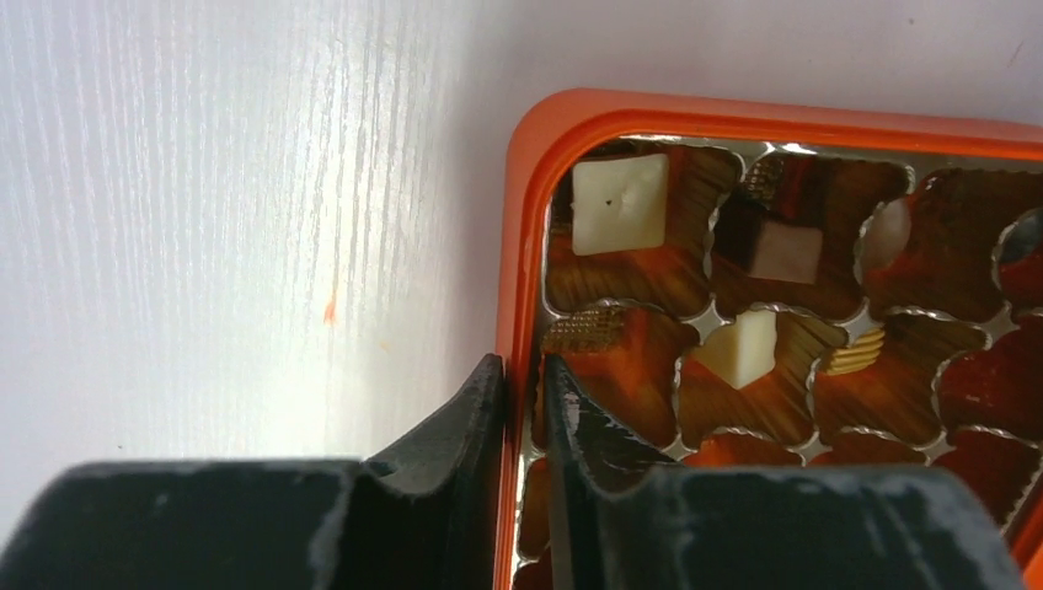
For a two-finger grasp, how wide is the cream-white chocolate seen at (618, 184) (meters)? Leave out the unit.
0.026
